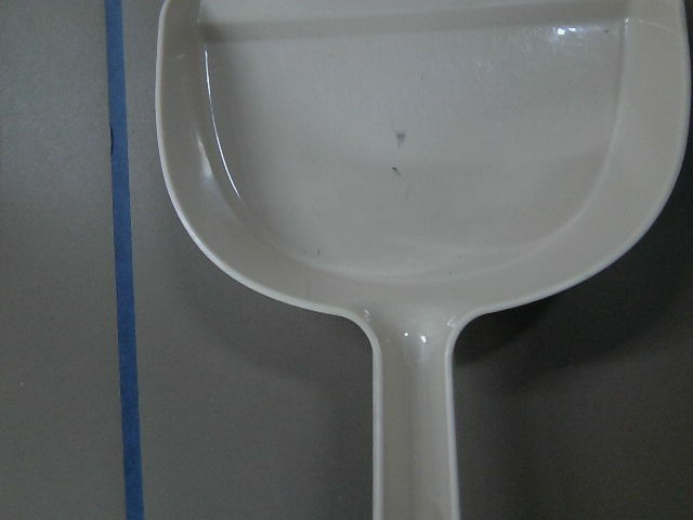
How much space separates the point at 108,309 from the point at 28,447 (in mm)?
86

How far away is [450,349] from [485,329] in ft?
0.153

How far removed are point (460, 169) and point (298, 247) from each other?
88mm

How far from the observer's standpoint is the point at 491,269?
23.5 centimetres

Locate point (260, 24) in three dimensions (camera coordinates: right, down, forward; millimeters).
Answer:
(-45, -123, 259)

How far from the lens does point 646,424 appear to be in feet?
0.758

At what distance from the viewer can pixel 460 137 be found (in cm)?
24.7

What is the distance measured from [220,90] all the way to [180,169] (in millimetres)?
48

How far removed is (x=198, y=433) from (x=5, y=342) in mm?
119

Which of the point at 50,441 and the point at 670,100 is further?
the point at 50,441

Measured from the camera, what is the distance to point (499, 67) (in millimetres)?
246

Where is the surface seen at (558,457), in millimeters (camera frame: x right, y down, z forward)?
(99, 91, 235)

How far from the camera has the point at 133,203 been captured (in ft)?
0.877

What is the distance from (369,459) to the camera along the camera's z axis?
0.245 meters

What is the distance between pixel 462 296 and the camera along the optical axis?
219 millimetres

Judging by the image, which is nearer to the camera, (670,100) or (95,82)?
(670,100)

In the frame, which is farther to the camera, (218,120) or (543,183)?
(218,120)

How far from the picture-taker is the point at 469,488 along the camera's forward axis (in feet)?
0.785

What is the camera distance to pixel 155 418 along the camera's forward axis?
0.260m

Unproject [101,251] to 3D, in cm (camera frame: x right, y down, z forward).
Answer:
(-13.1, -0.6, 26.8)

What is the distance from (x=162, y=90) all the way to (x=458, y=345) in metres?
0.194
